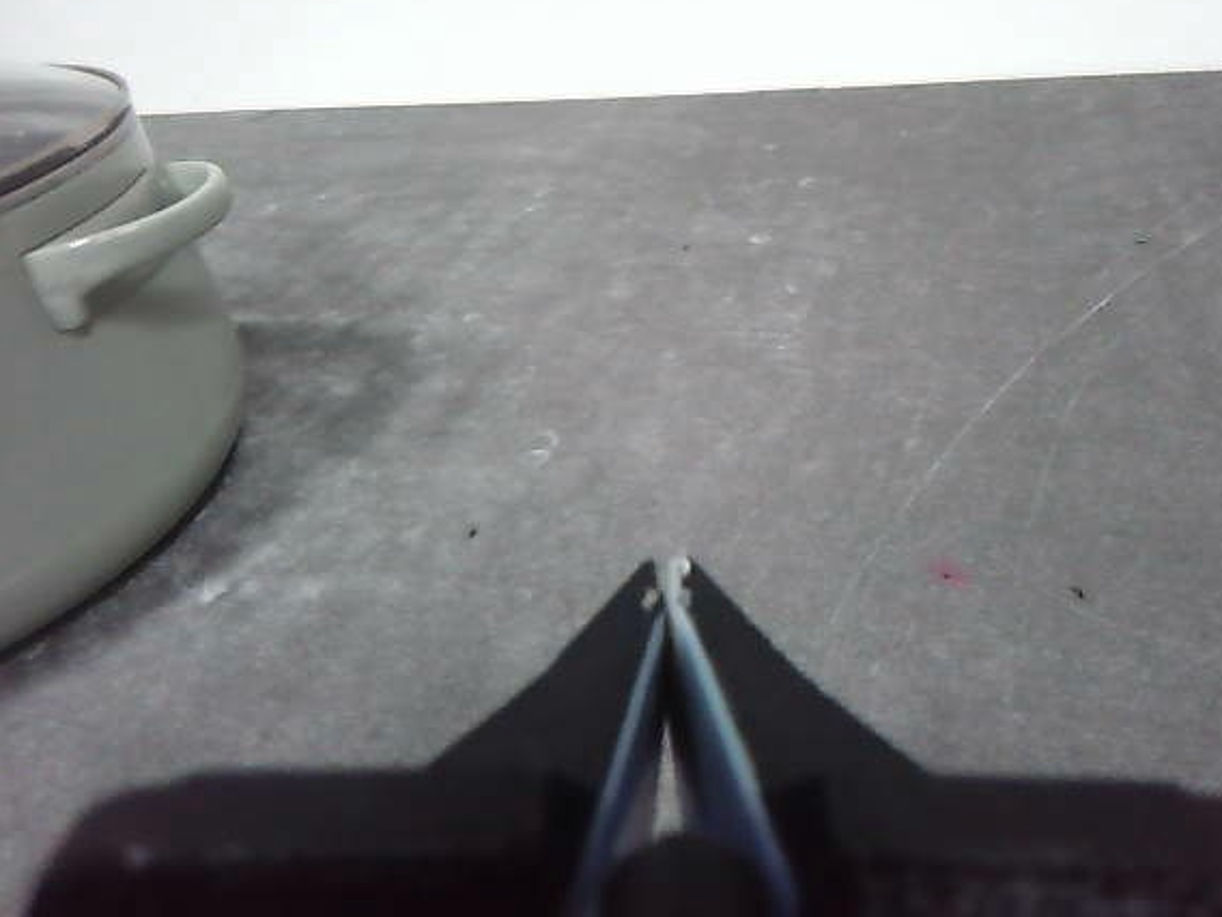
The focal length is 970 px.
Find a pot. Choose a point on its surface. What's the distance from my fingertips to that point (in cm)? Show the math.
Where the fingertips would meet: pixel (668, 584), depth ≈ 13.4 cm
Pot: pixel (72, 425), depth ≈ 28.6 cm
Forward = object depth − fingertip depth = 28.6 − 13.4 = 15.2 cm
Right of the fingertips ≈ -17.5 cm
Down from the fingertips ≈ -1.8 cm
Distance = √(forward² + right² + down²) = √(15.2² + (-17.5)² + (-1.8)²) = 23.2 cm
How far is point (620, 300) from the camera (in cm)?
47.7
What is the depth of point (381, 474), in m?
0.374
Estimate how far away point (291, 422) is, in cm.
41.1
